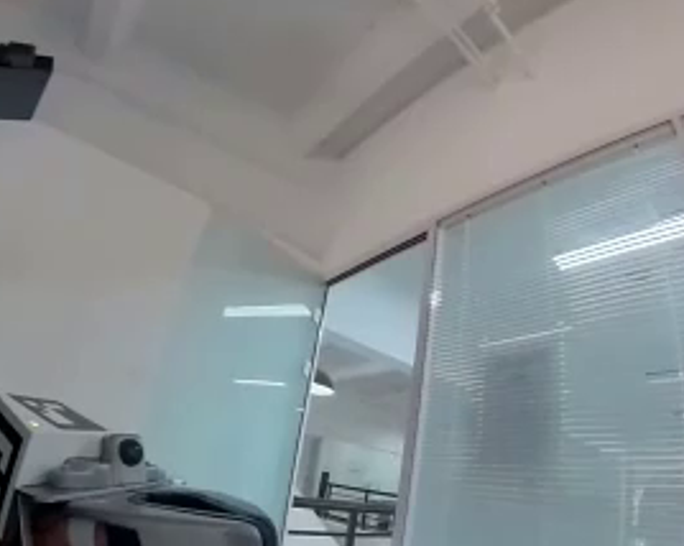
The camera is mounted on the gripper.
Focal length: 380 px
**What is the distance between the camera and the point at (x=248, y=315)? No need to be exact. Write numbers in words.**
one hundred ninety-four centimetres

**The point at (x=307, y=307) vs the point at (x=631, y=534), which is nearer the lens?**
the point at (x=631, y=534)

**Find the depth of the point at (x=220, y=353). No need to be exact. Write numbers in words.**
one hundred eighty centimetres

